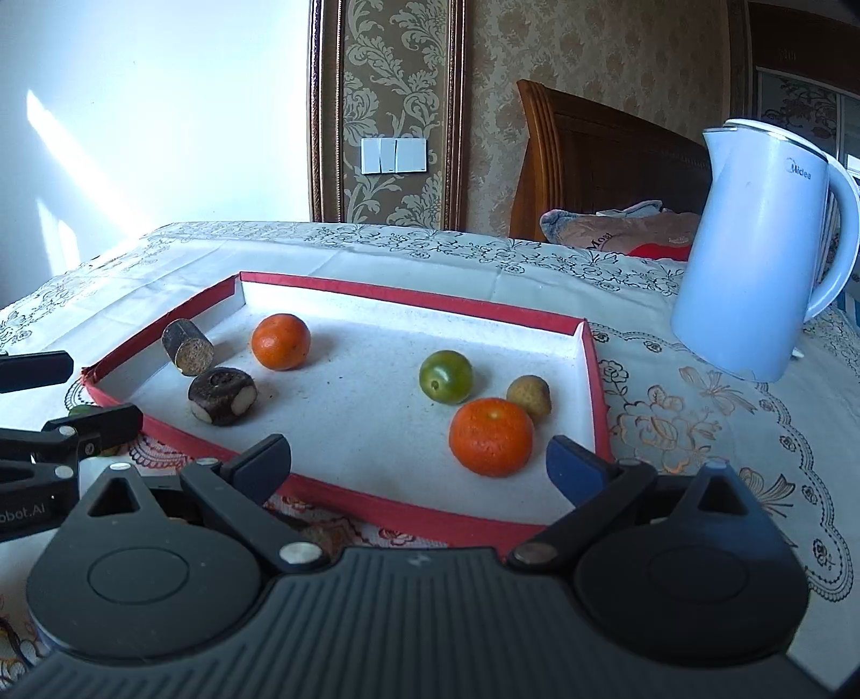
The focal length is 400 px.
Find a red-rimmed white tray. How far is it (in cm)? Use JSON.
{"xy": [392, 513], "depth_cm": 15.5}
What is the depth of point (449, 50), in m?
0.837
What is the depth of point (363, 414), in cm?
24.1
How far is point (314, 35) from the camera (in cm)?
67.6
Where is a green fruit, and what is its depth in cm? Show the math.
Pixel: (445, 376)
Edge pixels: (418, 377), (473, 377)
Size in pixels = 473 − 418 = 55 px
True size ≈ 3.3 cm
Depth = focal length × true size ÷ size in pixels = 400 × 3.3 ÷ 55 = 24.0 cm
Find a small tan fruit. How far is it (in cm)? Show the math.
Pixel: (530, 397)
Edge pixels: (514, 379), (550, 412)
Size in pixels = √((550 − 514)² + (412 − 379)²) = 49 px
True size ≈ 2.9 cm
Depth = focal length × true size ÷ size in pixels = 400 × 2.9 ÷ 49 = 23.7 cm
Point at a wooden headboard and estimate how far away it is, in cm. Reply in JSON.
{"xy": [591, 161], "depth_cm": 114.0}
